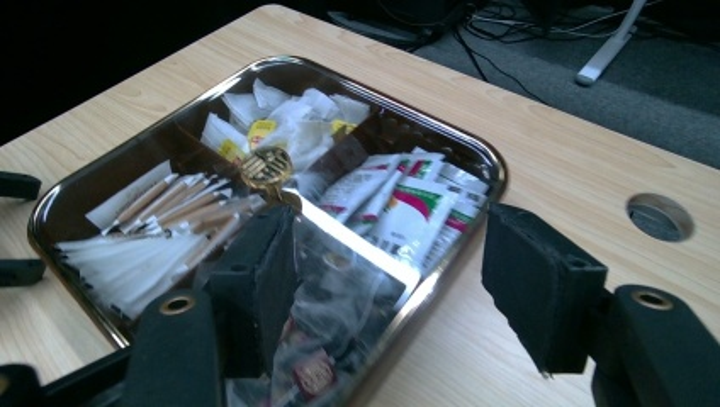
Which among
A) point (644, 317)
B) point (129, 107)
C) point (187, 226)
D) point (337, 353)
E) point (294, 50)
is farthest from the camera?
point (294, 50)

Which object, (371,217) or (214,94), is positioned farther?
(214,94)

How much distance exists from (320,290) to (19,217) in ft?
0.979

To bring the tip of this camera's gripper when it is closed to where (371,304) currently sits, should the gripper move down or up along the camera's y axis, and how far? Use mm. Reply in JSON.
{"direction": "down", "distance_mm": 51}

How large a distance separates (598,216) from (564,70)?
149.5 centimetres

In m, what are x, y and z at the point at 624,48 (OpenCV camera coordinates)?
(1.164, -0.682, 1.610)

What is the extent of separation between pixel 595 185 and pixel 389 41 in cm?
149.1

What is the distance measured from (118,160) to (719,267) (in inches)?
18.16

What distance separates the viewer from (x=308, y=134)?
0.302 m

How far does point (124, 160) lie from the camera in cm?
28.3

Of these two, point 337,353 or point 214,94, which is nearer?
point 337,353

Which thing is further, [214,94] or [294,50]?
[294,50]

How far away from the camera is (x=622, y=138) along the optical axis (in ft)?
1.181

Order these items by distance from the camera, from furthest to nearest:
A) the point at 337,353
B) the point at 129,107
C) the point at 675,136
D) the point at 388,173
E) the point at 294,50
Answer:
the point at 675,136 → the point at 294,50 → the point at 129,107 → the point at 388,173 → the point at 337,353

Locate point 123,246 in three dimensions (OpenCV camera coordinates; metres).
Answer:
(-0.155, 0.029, 0.240)

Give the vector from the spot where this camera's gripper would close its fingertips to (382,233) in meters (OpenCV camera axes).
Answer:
(0.007, 0.014, 0.144)

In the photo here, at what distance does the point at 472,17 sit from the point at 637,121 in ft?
2.903

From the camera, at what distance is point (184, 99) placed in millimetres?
416

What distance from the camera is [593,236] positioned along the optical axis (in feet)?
0.964

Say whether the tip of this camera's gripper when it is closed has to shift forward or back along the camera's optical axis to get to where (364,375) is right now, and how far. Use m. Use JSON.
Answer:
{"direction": "forward", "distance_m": 0.065}

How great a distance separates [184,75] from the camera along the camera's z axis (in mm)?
442

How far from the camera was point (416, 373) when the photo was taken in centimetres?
23.7

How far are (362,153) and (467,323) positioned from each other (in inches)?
6.46

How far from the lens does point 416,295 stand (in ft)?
0.655

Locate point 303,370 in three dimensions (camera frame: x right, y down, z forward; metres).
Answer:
(-0.029, 0.086, 0.189)

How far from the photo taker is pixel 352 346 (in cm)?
20.0

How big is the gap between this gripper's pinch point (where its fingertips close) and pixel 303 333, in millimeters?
117
